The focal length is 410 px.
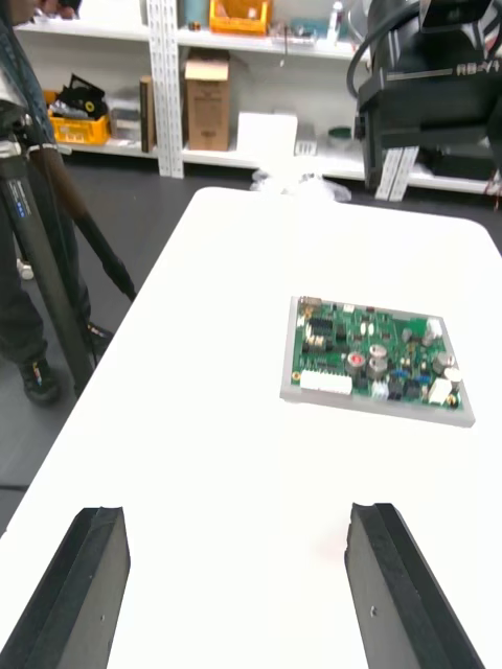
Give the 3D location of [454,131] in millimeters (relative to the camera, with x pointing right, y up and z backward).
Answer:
(175, 171, -343)

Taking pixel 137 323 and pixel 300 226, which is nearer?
pixel 137 323

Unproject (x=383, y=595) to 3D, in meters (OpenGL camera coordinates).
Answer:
(0.031, -0.060, -0.092)

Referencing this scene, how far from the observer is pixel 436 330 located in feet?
1.66

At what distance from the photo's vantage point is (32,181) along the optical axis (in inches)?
27.49

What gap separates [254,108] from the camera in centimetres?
267.6

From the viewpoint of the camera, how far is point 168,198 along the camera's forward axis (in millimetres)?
2522

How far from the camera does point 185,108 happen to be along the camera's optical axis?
2549mm

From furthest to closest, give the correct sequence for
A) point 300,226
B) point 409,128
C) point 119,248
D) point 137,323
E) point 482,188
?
1. point 482,188
2. point 119,248
3. point 300,226
4. point 137,323
5. point 409,128

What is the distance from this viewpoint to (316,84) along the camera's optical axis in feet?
8.38

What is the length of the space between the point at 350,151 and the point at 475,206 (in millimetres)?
908

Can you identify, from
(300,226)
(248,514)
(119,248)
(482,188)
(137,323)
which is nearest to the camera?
(248,514)

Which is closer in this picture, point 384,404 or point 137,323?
point 384,404

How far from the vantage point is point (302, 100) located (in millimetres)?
2628

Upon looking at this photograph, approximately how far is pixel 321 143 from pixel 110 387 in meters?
2.69

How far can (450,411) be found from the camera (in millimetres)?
415

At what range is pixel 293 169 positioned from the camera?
2.72 meters

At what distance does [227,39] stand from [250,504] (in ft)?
8.12

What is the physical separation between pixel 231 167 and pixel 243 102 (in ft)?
1.36

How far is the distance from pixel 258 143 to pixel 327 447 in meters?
2.50

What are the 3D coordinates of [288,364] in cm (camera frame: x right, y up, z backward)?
(4.5, -3.4, -45.2)

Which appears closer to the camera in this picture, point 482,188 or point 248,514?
point 248,514

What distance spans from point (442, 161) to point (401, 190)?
0.30 meters
